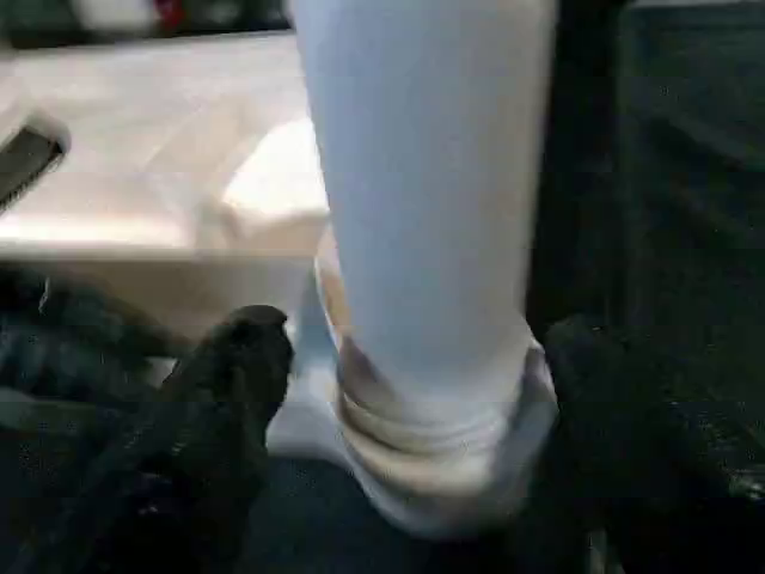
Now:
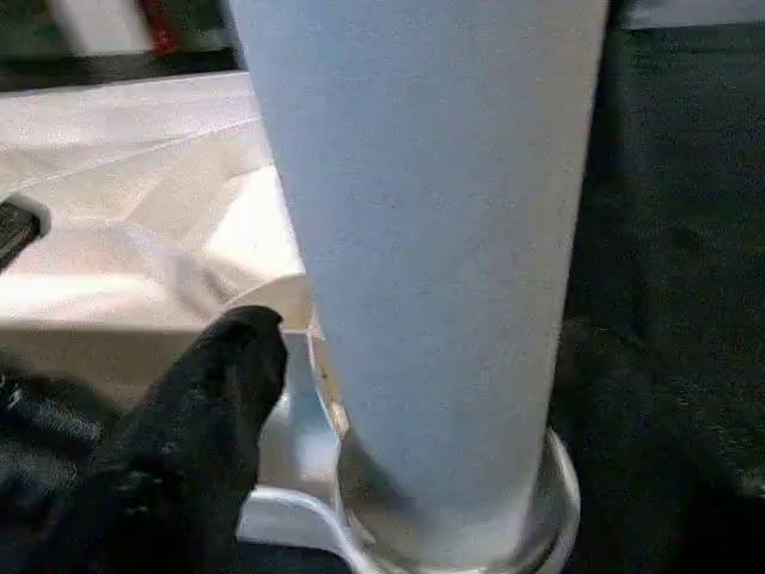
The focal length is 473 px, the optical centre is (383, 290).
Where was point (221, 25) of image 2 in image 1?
out of view
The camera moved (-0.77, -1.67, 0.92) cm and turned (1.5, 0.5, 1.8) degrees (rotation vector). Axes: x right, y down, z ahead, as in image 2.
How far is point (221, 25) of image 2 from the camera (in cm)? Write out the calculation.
In image 1: out of view, so can't triangulate
Depth by eye: about 71.7 cm
